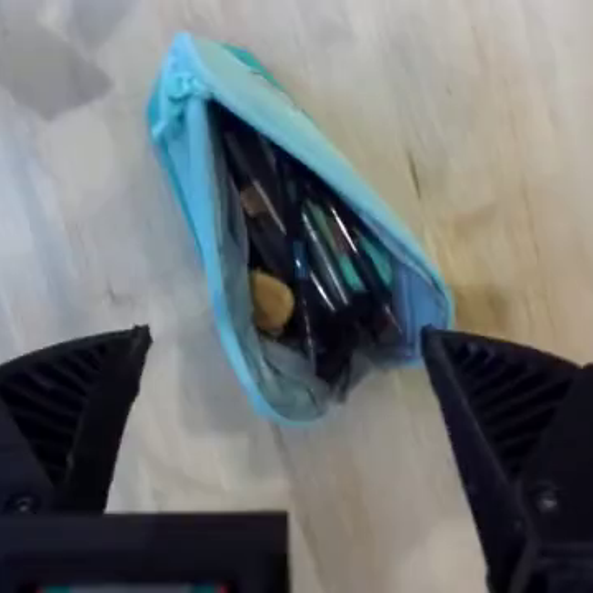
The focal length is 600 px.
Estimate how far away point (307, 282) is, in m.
0.36
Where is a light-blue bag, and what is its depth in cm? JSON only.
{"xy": [213, 73], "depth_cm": 29.8}
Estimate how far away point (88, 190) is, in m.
0.40
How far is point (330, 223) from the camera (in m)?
0.36
